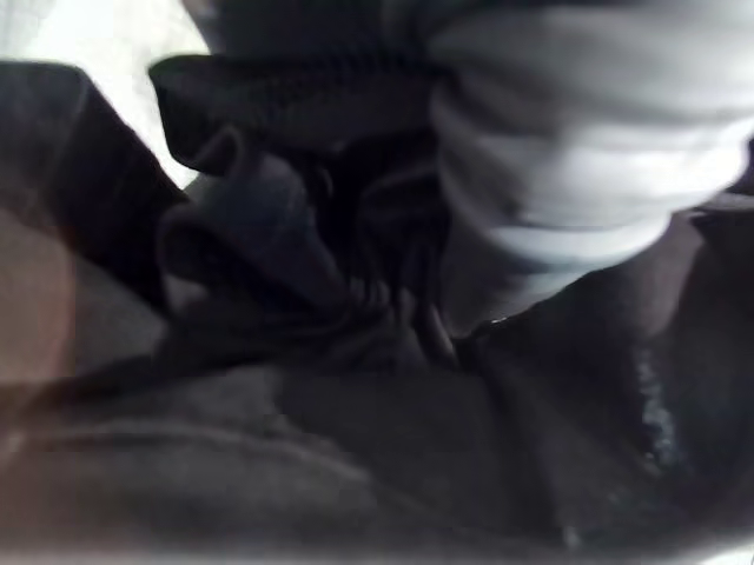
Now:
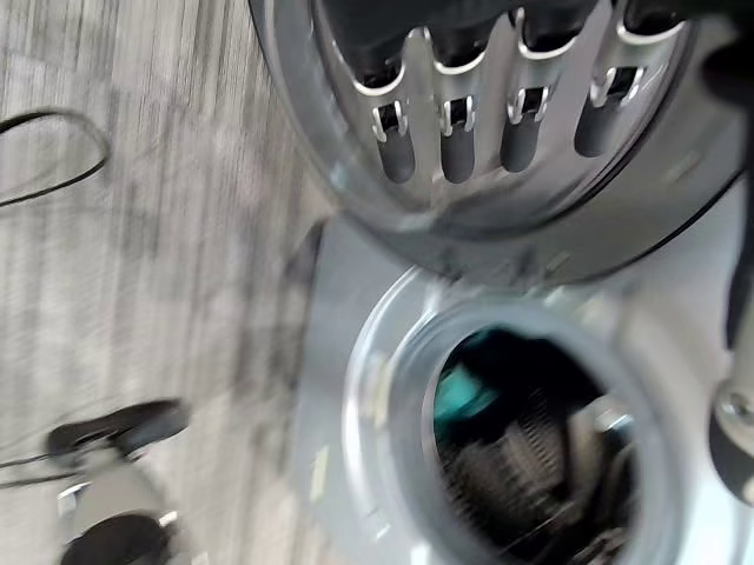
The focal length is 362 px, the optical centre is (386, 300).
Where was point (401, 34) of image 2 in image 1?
on the gripper
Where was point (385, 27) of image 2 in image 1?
on the gripper
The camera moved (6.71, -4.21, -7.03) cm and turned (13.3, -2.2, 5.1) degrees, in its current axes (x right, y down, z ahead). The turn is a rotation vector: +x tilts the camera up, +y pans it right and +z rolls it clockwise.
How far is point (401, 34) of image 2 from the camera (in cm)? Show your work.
Same point in image 1: it moves with the camera, so can't triangulate
Depth by eye: about 4.2 cm
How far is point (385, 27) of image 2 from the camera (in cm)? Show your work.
Same point in image 1: it moves with the camera, so can't triangulate
Depth by eye: about 4.1 cm
